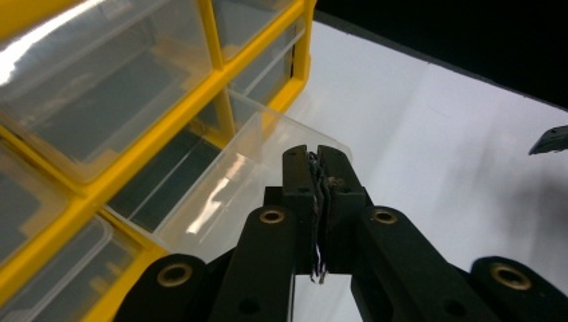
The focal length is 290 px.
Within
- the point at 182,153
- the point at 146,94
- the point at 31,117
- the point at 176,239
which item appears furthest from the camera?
the point at 182,153

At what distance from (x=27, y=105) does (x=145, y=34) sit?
0.207 ft

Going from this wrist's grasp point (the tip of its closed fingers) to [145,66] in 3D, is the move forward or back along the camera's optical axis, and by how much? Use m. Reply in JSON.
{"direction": "forward", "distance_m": 0.047}

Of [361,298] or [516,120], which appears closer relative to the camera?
[361,298]

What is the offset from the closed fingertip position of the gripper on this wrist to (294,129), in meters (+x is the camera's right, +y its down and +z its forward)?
(-0.002, -0.031, 0.104)

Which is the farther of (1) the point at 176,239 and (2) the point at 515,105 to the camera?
(2) the point at 515,105

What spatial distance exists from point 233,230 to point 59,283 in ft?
0.451

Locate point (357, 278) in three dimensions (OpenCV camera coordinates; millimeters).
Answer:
(20, 32, 79)

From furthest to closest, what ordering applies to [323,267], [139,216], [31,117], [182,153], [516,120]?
[516,120]
[182,153]
[139,216]
[31,117]
[323,267]

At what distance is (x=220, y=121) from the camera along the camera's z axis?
266 mm

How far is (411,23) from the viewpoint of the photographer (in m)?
0.500

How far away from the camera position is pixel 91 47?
125 mm

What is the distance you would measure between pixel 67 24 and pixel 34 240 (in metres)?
0.106

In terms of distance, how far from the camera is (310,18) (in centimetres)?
28.7

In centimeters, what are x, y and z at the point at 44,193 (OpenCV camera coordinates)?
(-11.7, 1.6, 14.1)

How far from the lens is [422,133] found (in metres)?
0.341

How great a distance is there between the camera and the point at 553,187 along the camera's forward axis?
1.010 ft

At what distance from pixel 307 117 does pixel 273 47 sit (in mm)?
109

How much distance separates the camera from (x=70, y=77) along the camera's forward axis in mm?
127

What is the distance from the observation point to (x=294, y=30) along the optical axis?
0.279 m

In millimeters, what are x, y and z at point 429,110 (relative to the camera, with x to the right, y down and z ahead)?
(181, -63, 360)

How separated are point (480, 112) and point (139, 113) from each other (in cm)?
38.3

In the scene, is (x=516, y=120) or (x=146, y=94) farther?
(x=516, y=120)

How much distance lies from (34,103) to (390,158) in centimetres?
30.0

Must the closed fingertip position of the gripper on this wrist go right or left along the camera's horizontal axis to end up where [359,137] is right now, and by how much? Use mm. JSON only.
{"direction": "right", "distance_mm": 77}

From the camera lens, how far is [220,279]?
0.216ft

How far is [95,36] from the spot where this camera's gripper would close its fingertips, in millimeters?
109
